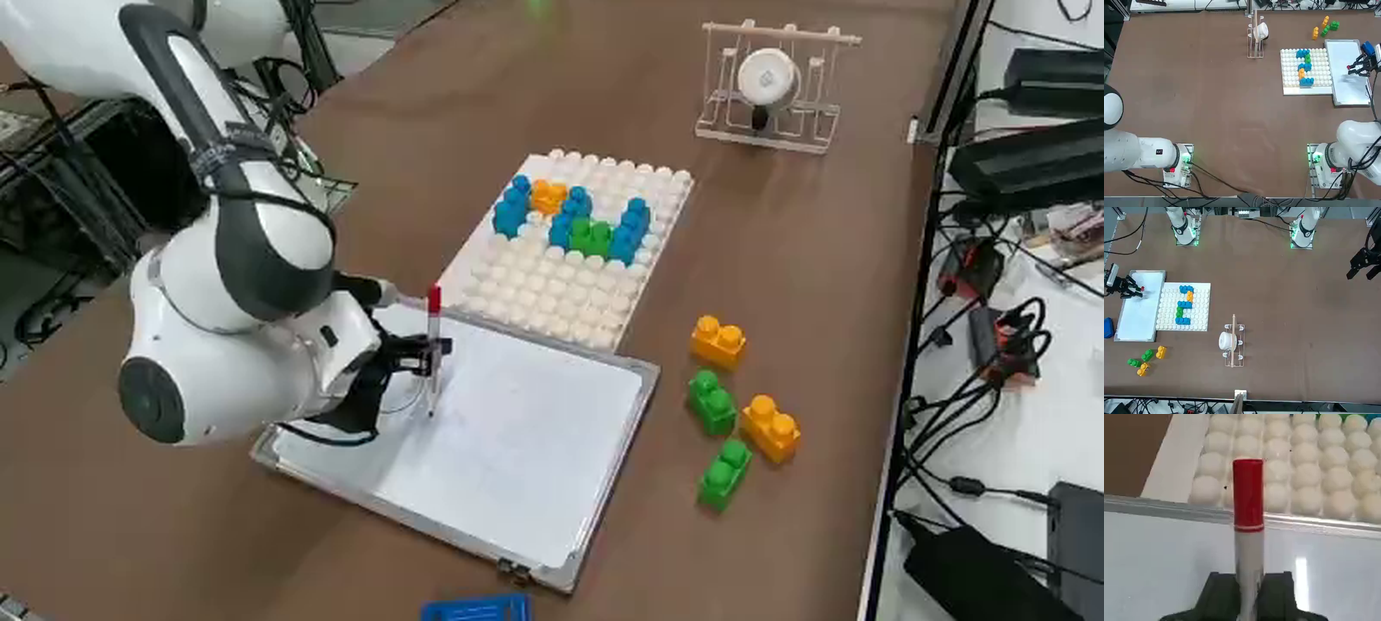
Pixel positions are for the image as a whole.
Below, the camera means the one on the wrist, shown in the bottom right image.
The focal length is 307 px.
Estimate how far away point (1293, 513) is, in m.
0.279
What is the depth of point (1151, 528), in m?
0.253
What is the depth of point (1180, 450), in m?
0.331
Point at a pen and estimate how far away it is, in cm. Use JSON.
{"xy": [1246, 537], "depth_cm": 13.0}
